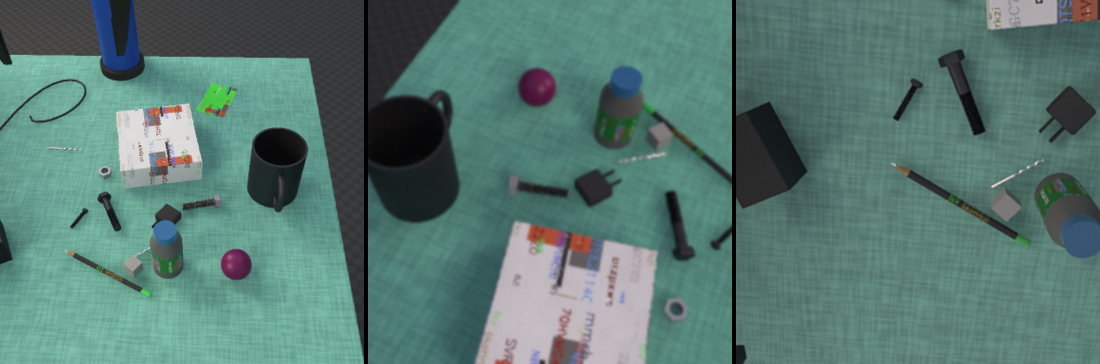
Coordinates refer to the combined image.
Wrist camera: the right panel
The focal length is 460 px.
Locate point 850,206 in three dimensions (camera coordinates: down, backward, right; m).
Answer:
(0.023, -0.434, -0.061)

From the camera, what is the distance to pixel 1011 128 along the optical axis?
0.398 metres

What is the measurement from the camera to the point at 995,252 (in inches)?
17.26

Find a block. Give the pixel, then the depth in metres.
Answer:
[1005, 203], 0.401 metres

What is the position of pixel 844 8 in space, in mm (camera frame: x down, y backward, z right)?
(-138, -376, -58)

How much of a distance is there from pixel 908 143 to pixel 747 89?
0.142 m

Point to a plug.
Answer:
(1069,112)

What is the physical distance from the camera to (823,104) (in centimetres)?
40.4

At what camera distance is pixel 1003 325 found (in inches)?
18.32

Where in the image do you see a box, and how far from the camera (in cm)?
(754, 155), 37.2 cm

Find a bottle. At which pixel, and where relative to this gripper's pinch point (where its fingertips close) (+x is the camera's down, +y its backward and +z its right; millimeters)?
[1070,214], offset (-16, -228, 102)

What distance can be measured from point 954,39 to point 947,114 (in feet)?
0.203

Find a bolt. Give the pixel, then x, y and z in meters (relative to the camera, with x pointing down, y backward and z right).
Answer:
(962,89), at (-0.075, -0.375, 0.037)

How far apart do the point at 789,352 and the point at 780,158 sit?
0.225 m

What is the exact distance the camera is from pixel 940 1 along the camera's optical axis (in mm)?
368

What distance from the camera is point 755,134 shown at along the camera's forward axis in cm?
36.6

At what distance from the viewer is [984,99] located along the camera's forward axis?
0.391 m

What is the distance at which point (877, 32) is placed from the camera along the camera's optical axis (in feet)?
1.247

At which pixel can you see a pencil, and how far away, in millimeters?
(964, 205), 417 millimeters
